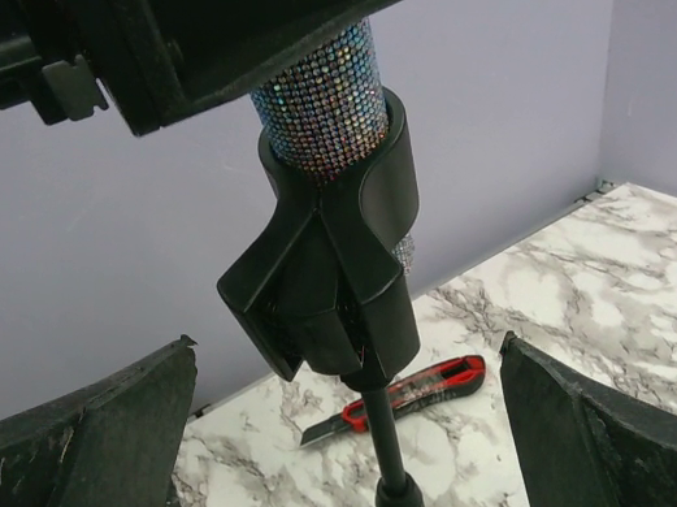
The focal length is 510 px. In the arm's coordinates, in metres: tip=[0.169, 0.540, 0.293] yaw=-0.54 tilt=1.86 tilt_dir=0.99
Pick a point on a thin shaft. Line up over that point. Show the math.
Thin shaft: at (385, 445)
Going straight down, the gripper lands at: (346, 353)
Error right in the image ≈ 0.000 m
Error up in the image ≈ 0.036 m (measured in the arm's xy plane; from this camera angle, the point appears below the landing spot)
Image right, in the arm's axes = (cos(yaw), sin(yaw)) = (cos(-0.54), sin(-0.54)) = (0.858, -0.514)
Image up, in the arm's axes = (-sin(yaw), cos(yaw)) = (0.514, 0.858)
Move = error right * image right + error up * image up = 0.000 * (0.858, -0.514) + 0.036 * (0.514, 0.858) = (0.019, 0.031) m
Target = tip + move = (0.169, 0.540) + (0.019, 0.031) = (0.188, 0.571) m
Distance to move = sqrt(0.019^2 + 0.031^2) = 0.036 m
Lined up to begin with (within 0.02 m)? 0.036 >= 0.02, so no
